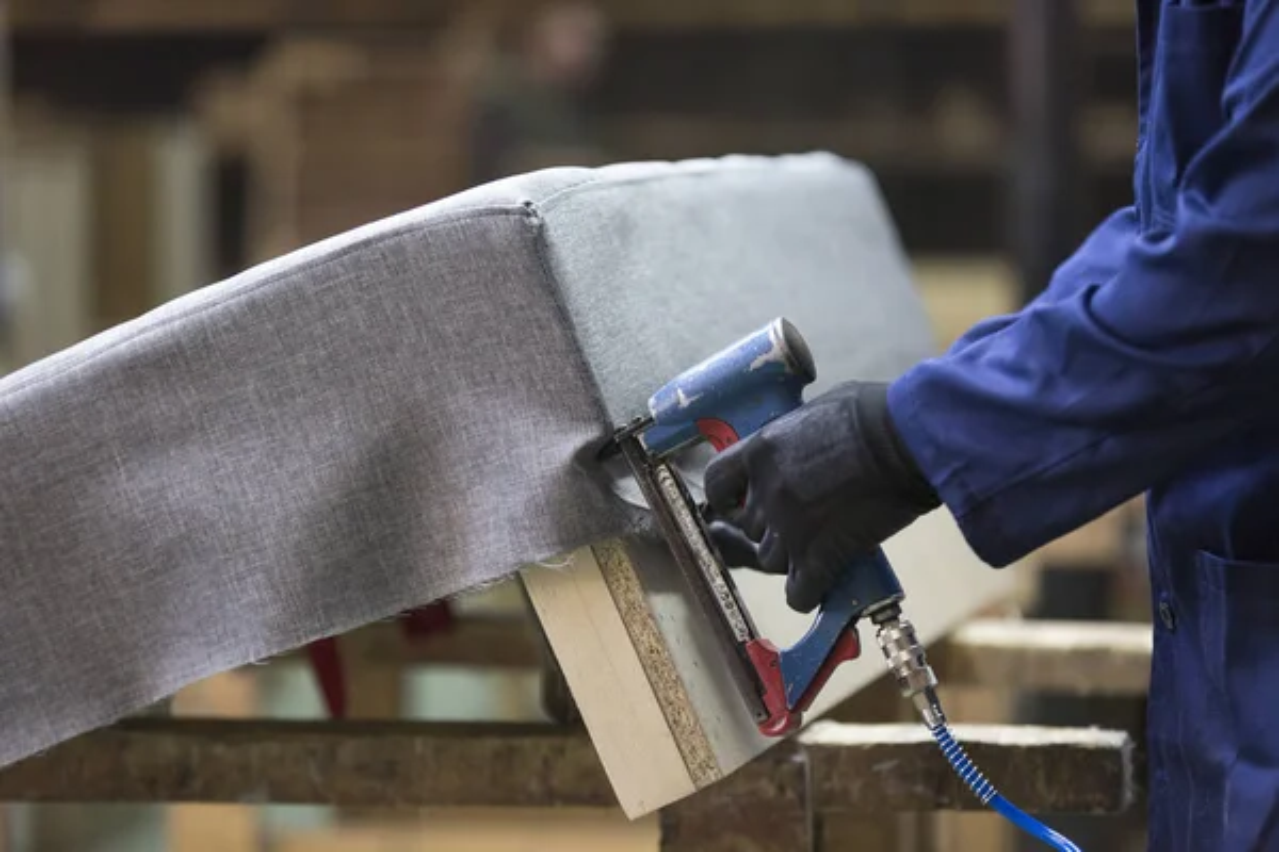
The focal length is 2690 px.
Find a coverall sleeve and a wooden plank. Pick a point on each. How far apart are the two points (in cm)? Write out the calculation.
Coverall sleeve: at (1071, 271), depth ≈ 179.1 cm
Wooden plank: at (953, 659), depth ≈ 212.8 cm
Difference across the image ≈ 29.0 cm
Depth difference = 212.8 − 179.1 = 33.7 cm
Total distance = √(difference across the image² + depth difference²) = √(29.0² + 33.7²) = 44.5 cm
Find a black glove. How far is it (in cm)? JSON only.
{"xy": [817, 490], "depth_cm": 152.9}
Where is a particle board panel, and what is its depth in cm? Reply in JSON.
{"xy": [685, 669], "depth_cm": 162.7}
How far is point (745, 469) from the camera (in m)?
1.56
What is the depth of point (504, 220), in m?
1.59
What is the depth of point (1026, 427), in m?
1.48
